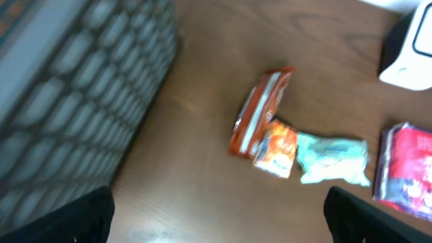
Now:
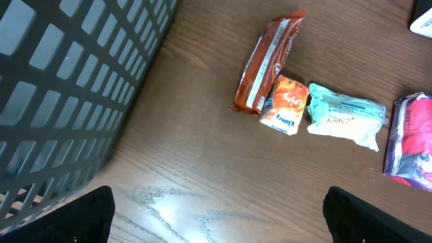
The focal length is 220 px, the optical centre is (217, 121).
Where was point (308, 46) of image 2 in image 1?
[292, 94]
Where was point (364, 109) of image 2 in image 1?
[346, 151]
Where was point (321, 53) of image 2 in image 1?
[305, 100]
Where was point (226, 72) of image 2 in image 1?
[219, 117]
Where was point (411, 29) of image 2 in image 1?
[380, 78]
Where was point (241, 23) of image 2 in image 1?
[232, 73]
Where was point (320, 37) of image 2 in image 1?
[303, 86]
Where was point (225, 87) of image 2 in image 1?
[218, 131]
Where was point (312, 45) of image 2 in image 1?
[296, 93]
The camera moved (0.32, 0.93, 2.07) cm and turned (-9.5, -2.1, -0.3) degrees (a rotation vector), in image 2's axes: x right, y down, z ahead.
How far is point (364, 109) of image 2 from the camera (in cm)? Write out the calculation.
Match in image 1: (346, 151)
Lens distortion: small
Without the rotation = (346, 151) rotated by (9.5, 2.1, 0.3) degrees = (356, 115)
Parallax in x = 356 - 364 = -8 px, too small to triangulate
Depth by eye ≈ 30.2 cm
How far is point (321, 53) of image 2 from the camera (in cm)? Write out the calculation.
Match in image 1: (305, 100)
Lens distortion: small
Without the rotation = (305, 100) rotated by (9.5, 2.1, 0.3) degrees = (318, 62)
Parallax in y = 62 - 53 = 9 px, too small to triangulate
Depth by eye ≈ 35.0 cm
